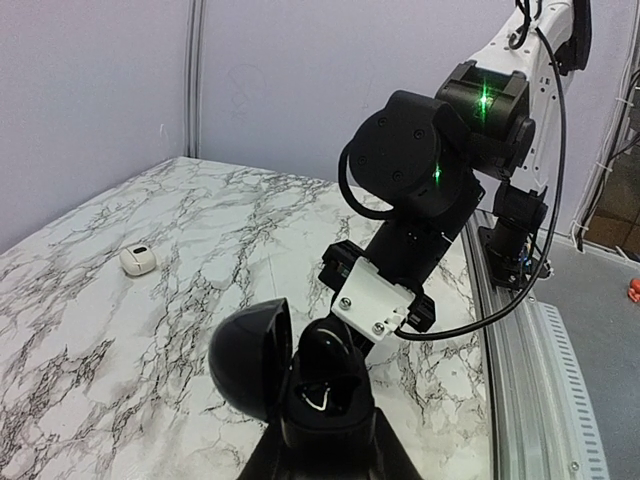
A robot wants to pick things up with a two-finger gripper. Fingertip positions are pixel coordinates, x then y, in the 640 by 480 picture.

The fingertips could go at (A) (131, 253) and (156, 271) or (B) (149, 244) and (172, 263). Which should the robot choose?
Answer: A

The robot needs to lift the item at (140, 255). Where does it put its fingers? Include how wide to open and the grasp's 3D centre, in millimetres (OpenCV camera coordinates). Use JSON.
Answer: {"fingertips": [[114, 270], [162, 258]], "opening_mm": 69, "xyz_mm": [-248, 24, 400]}

